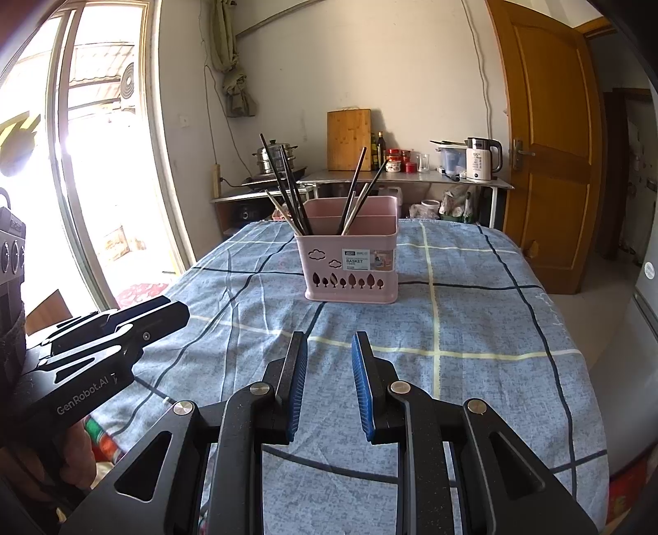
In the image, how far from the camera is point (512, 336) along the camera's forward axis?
26.5 centimetres

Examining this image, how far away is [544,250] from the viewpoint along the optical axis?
46.28 inches

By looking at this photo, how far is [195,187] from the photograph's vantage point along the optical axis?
1394 mm

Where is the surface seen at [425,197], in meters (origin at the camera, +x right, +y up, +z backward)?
(0.683, 0.548, -1.615)

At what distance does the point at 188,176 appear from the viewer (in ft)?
4.355

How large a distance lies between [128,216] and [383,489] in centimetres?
407.0

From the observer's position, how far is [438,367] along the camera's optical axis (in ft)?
0.831

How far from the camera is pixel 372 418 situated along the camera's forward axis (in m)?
0.069

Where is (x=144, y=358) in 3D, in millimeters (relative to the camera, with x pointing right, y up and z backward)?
(-286, -128, -303)

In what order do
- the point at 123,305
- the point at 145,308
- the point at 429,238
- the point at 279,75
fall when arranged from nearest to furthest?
the point at 145,308 < the point at 429,238 < the point at 279,75 < the point at 123,305

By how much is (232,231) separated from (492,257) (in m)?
1.622

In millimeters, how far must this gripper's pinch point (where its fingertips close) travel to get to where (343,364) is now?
167

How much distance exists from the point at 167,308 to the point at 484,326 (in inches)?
13.92

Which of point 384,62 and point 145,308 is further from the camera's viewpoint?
point 384,62

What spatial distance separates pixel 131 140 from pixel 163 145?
422 mm

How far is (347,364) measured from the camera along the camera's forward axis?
0.282m

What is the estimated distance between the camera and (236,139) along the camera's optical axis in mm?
1654

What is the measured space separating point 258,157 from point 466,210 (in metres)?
1.394

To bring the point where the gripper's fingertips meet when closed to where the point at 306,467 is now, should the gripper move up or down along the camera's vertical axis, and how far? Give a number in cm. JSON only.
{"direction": "down", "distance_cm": 13.4}

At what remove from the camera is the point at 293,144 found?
1.688 metres

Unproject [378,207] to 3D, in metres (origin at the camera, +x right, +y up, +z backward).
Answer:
(0.083, 0.111, -0.394)

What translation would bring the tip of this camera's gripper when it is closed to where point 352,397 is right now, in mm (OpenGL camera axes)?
(25, -89, -112)

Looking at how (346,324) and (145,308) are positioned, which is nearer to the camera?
(145,308)

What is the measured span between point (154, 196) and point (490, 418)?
175.9cm

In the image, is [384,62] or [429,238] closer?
[429,238]

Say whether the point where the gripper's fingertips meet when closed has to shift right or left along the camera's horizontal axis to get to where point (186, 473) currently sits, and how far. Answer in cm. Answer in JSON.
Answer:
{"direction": "left", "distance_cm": 3.9}

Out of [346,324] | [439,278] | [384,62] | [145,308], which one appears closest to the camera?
[145,308]
